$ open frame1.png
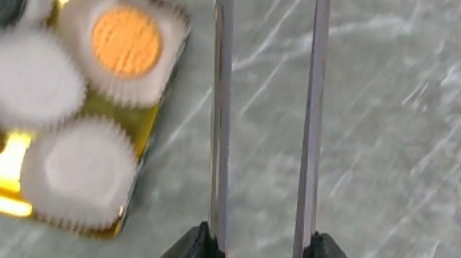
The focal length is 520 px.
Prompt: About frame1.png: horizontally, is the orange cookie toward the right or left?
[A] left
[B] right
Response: A

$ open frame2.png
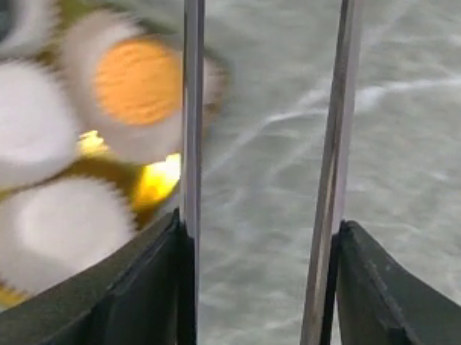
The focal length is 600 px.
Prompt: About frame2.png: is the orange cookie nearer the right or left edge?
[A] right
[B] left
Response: B

